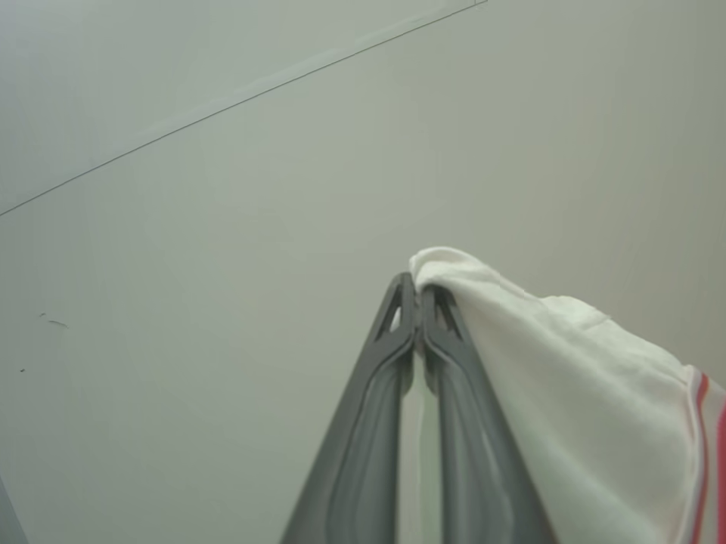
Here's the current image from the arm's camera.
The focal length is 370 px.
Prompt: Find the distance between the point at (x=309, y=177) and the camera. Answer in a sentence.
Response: In camera coordinates, the point at (x=309, y=177) has a depth of 15.7 inches.

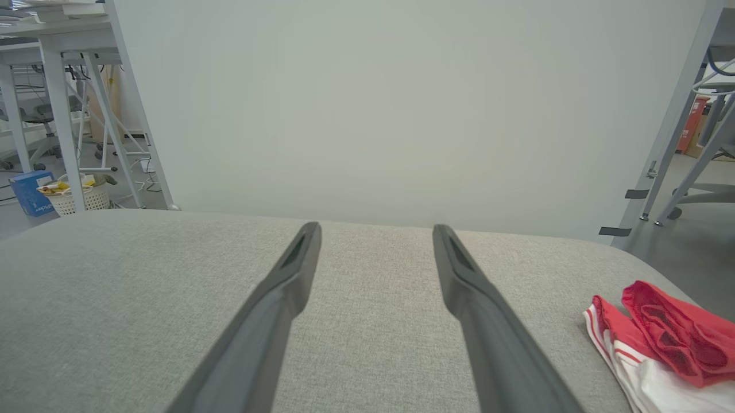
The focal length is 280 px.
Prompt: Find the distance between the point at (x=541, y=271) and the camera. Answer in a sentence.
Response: In camera coordinates, the point at (x=541, y=271) has a depth of 14.5 inches.

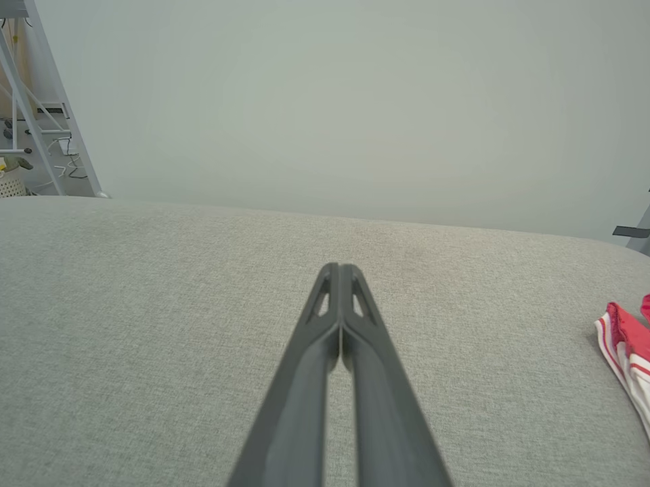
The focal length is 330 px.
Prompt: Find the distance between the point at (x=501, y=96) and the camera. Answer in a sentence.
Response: In camera coordinates, the point at (x=501, y=96) has a depth of 21.2 inches.

